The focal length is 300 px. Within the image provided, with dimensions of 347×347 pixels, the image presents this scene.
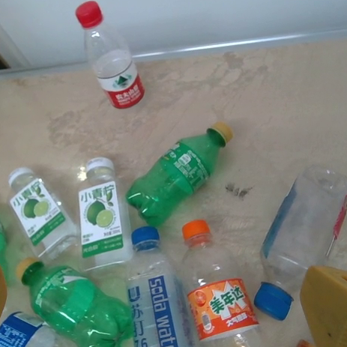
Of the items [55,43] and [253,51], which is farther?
[55,43]

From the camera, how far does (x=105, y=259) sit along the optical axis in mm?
332

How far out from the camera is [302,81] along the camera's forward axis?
1.476ft

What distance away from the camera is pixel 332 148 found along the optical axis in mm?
385

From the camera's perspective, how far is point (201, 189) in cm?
39.5

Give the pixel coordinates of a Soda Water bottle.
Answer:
(156, 295)

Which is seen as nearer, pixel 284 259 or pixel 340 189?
pixel 284 259

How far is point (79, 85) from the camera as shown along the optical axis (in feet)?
1.868

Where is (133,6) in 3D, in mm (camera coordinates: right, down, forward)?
(-80, -328, 570)

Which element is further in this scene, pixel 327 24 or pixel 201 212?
pixel 327 24

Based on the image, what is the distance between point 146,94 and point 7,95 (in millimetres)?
328

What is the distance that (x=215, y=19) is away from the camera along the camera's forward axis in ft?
1.882

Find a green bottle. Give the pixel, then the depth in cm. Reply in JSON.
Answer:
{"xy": [174, 176], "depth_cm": 35.0}

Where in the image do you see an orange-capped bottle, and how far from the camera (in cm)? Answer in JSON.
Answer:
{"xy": [216, 295], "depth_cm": 27.1}

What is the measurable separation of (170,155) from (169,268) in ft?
0.432

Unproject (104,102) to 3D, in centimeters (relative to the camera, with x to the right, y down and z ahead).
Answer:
(-12.5, -12.7, 52.6)

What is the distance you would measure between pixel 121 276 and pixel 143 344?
9.3 centimetres

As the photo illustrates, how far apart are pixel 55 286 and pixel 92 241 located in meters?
0.063

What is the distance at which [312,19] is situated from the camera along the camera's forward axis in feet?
1.808

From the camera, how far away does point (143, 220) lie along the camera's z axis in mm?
378
